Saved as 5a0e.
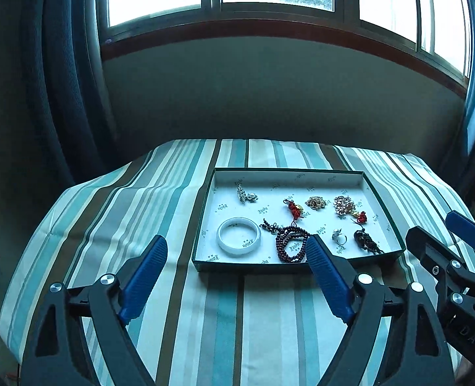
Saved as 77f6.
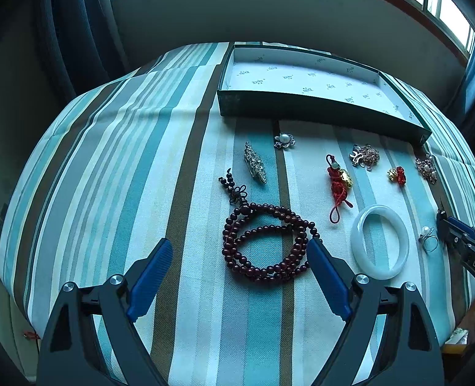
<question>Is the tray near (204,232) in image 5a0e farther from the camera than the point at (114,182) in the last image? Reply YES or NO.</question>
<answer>YES</answer>
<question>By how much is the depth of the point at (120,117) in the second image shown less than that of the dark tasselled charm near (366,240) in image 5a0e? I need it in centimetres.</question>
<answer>6.3 cm</answer>
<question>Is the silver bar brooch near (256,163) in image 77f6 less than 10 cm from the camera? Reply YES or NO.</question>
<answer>NO</answer>
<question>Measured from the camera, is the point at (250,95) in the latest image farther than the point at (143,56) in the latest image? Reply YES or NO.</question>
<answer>NO</answer>
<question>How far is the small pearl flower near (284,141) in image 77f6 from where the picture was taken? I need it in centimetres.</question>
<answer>17.9 cm</answer>
